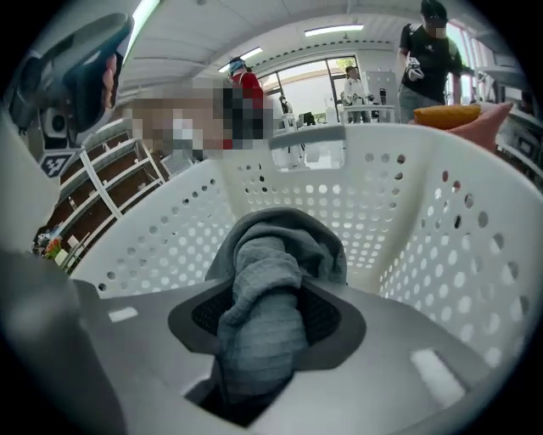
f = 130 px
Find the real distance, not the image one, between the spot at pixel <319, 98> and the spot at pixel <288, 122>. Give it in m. approx. 3.244 m
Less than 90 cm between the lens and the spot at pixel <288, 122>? no
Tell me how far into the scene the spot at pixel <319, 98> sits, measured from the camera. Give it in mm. approx. 3244 mm
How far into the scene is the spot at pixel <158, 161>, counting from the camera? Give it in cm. approx. 212.2 cm
